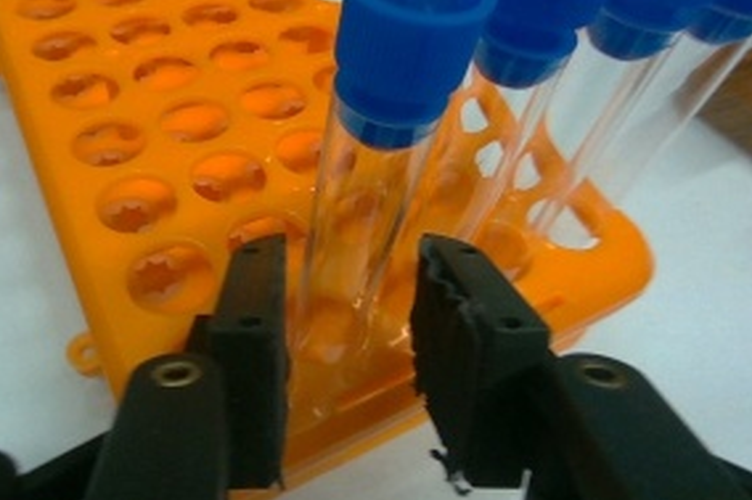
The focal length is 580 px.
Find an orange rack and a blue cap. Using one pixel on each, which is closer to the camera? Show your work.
Orange rack: pixel (160, 59), depth: about 16.8 cm
Blue cap: pixel (406, 75), depth: about 5.9 cm
Depths: 5.9 < 16.8
Closer to the camera: blue cap
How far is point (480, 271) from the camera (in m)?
0.09
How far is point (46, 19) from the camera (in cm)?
17.4
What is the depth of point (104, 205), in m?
0.13
